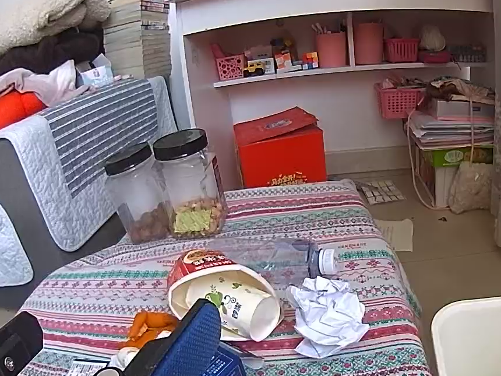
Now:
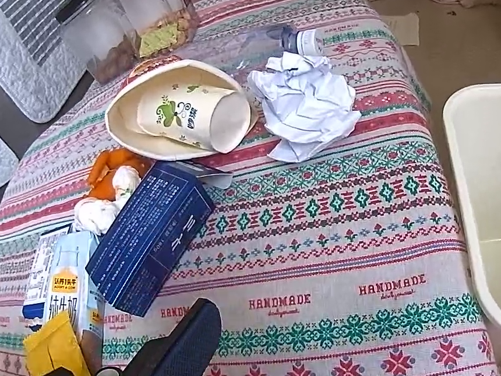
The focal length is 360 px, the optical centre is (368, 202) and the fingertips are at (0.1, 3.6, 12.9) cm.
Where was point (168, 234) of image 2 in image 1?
out of view
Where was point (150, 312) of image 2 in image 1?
out of view
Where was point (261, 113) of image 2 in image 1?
[290, 315]
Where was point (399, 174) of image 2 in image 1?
[396, 372]
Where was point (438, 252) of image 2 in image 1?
out of view
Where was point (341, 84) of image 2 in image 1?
[354, 301]
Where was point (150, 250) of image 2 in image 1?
out of view
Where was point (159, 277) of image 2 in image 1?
out of view
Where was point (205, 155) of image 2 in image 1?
[241, 340]
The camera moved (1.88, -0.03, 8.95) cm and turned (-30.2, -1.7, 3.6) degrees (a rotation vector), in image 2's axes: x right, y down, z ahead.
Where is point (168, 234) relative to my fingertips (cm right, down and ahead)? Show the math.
Same point in image 1: out of view, so can't triangulate
Depth by eye ≈ 21.8 cm
Right of the camera ≈ -13.7 cm
Down from the camera ≈ 2.2 cm
From the fingertips = (right, down, depth) - fingertips = (-13.7, 2.2, 21.8) - (0.1, 3.6, 12.9) = (-13.8, -1.4, 8.9) cm
Would the fingertips close on that exact spot? no
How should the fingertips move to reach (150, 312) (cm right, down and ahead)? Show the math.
Same point in image 1: out of view, so can't triangulate
Depth by eye ≈ 21.6 cm
Right of the camera ≈ -15.8 cm
Down from the camera ≈ 7.9 cm
From the fingertips = (right, down, depth) - fingertips = (-15.8, 7.9, 21.6) - (0.1, 3.6, 12.9) = (-15.9, 4.3, 8.7) cm
Would the fingertips close on that exact spot? no
